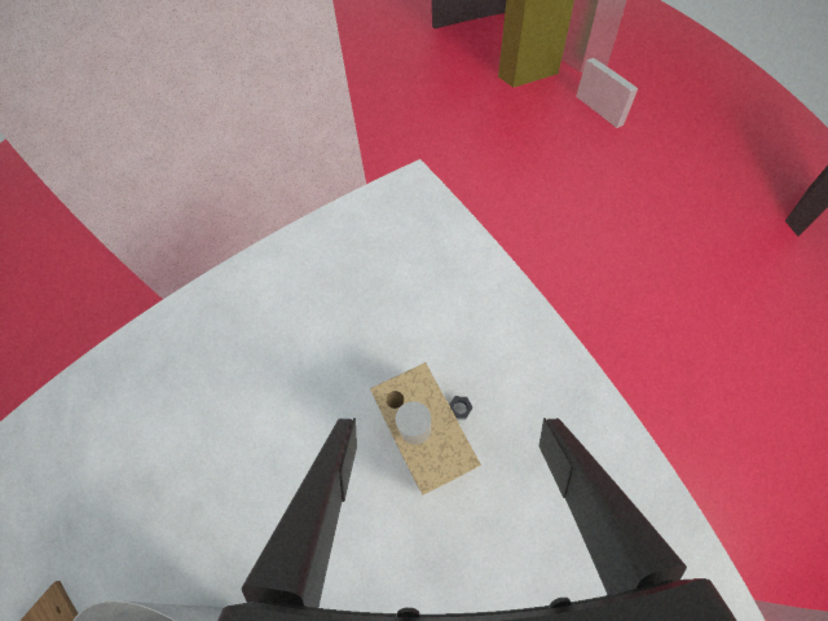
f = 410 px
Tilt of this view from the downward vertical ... 26°
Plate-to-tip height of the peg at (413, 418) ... 46mm
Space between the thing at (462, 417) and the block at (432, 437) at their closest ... 5mm
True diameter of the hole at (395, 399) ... 14mm
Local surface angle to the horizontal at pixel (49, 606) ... 1°
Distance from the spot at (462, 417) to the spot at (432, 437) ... 60mm
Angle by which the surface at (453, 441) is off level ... 0°
